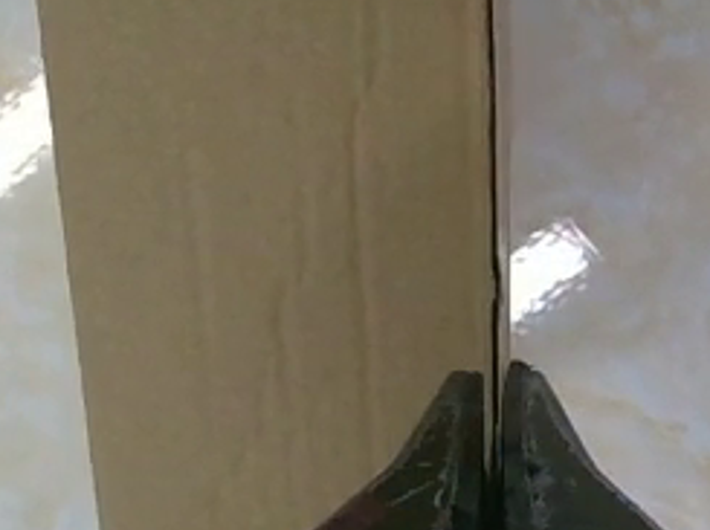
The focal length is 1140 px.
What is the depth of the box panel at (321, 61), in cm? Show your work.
Physical size: about 5.8 cm
Opposite edges: (51, 71), (485, 56)
Size in pixels = sqrt((485 - 51)^2 + (71 - 56)^2) = 434 px
Depth = focal length * physical size / size in pixels = 1140 * 5.8 / 434 = 15.2 cm
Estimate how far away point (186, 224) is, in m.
0.158
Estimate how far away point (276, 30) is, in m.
0.150
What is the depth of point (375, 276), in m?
0.160
